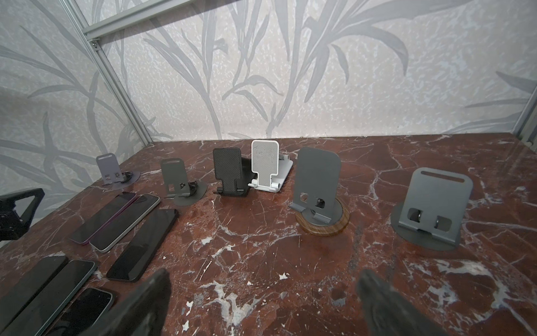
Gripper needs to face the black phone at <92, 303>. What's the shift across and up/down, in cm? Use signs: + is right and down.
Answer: -26.4, +22.3
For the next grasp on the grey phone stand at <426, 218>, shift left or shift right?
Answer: right
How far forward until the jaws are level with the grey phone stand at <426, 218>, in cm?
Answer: 13.3
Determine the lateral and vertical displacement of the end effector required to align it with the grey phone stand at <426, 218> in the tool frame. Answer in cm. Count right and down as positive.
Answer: +22.2, +8.0
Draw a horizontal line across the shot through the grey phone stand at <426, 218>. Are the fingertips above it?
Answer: no
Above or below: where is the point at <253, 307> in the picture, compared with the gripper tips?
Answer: below
